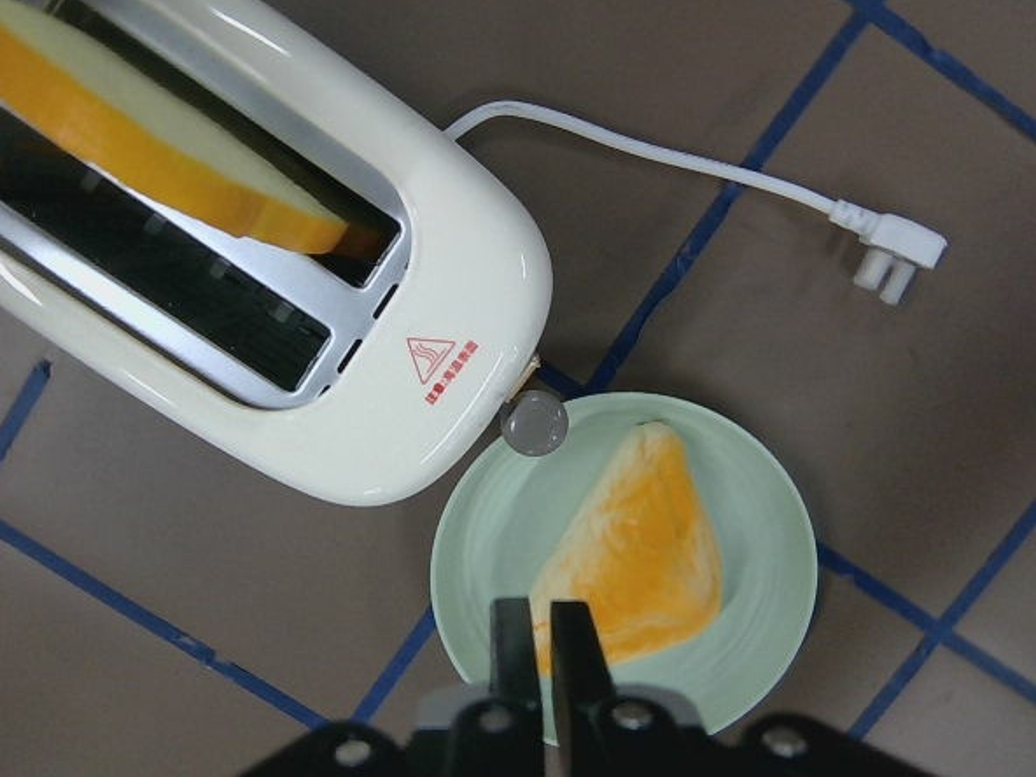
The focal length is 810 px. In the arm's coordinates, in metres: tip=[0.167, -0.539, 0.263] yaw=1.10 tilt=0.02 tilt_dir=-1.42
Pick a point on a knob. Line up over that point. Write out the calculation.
Knob: pixel (532, 426)
Where the gripper would land: (510, 416)
Error right in the picture ≈ 0.005 m
Error up in the picture ≈ 0.021 m
Picture right, in the arm's axes = (cos(yaw), sin(yaw)) = (cos(1.10), sin(1.10)) = (0.454, 0.891)
Picture up, in the arm's axes = (-sin(yaw), cos(yaw)) = (-0.891, 0.454)
Move = error right · picture right + error up · picture up = 0.005 · (0.454, 0.891) + 0.021 · (-0.891, 0.454) = (-0.016, 0.014) m
Goal = tip + move = (0.167, -0.539) + (-0.016, 0.014) = (0.151, -0.525) m
Distance to move = √((-0.016)² + 0.014²) = 0.021 m
Lined up before the move (within 0.02 m)? 0.021 ≥ 0.02, so no
